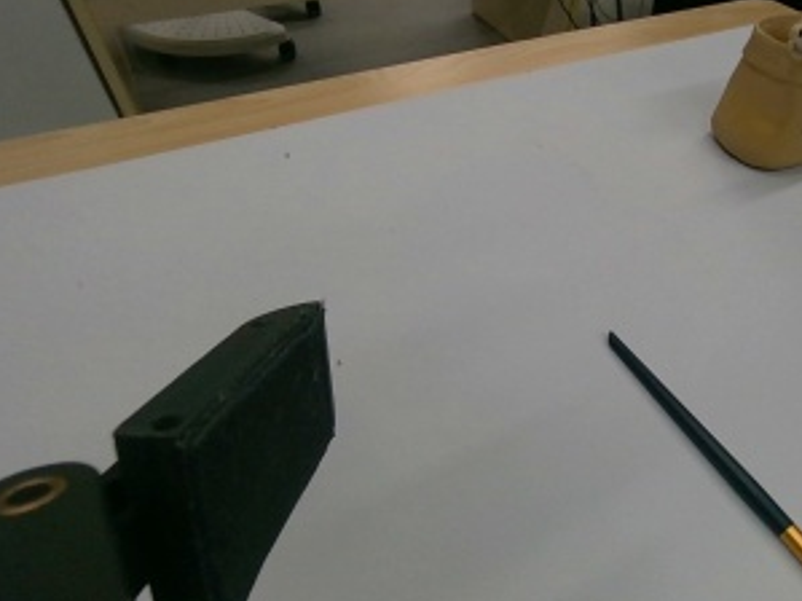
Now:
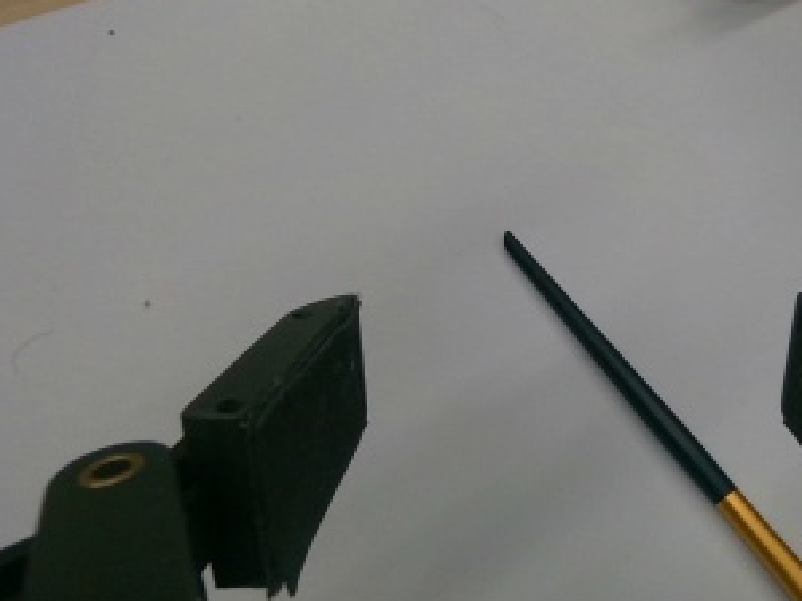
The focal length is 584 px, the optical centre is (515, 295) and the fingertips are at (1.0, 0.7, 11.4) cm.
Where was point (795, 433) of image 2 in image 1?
out of view
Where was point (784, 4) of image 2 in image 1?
[798, 180]
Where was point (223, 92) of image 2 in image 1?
[377, 208]
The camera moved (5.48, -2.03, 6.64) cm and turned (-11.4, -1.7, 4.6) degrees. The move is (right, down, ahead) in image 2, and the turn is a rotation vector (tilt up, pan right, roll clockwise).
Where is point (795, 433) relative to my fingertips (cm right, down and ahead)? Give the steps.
Same point in image 1: out of view, so can't triangulate
Depth by eye ≈ 9.9 cm
Right of the camera = (x - centre x) × depth / focal length = (795 - 515) × 9.9 / 584 = 4.7 cm
Down from the camera = (y - centre y) × depth / focal length = (433 - 295) × 9.9 / 584 = 2.3 cm
From the fingertips = (right, down, depth) - fingertips = (4.7, 2.3, 9.9) - (1.0, 0.7, 11.4) = (3.7, 1.6, -1.5) cm
Between the fingers? maybe
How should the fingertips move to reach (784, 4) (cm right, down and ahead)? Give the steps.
Same point in image 1: (798, 180)
Lens distortion: small
With the camera's turn undone = (798, 180) rotated by (11.4, 1.7, -4.6) degrees = (824, 24)
Parallax in x = 824 - 784 = 40 px
Pixels from centre = 824 - 515 = 309 px
Depth = (focal length × move right - pixels from centre × move ahead) / parallax = (584 × 5.48 - 309 × 6.64) / 40 = (3200.32 - 2051.76) / 40 = 1148.56 / 40 = 28.7 cm
Right of the camera ≈ 13.4 cm
Down from the camera ≈ -14.4 cm
From the fingertips = (right, down, depth) - fingertips = (13.4, -14.4, 28.7) - (1.0, 0.7, 11.4) = (12.4, -15.1, 17.3) cm
Between the fingers? no
